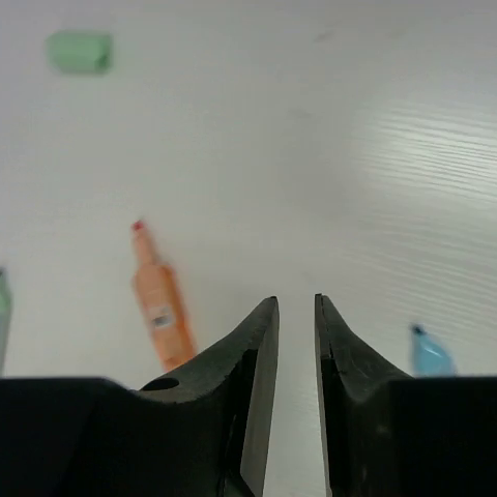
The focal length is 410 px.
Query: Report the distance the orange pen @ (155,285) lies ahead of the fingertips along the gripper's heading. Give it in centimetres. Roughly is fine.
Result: 8 cm
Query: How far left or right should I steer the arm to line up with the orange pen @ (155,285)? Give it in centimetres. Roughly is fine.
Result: 10 cm left
